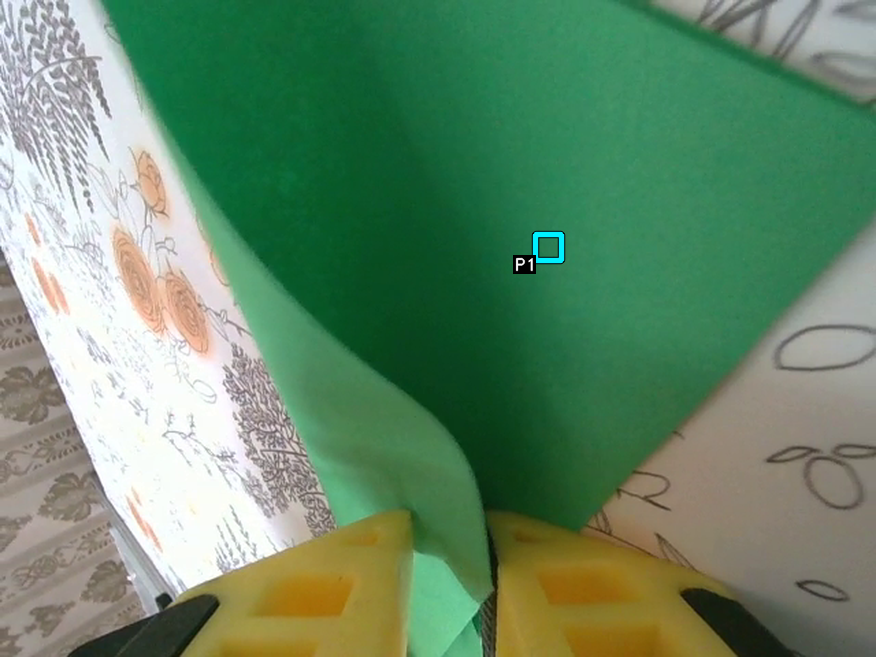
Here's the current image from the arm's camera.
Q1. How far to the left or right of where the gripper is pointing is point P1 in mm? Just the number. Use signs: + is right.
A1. 12

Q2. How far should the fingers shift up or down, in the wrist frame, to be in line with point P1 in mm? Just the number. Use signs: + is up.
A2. 53

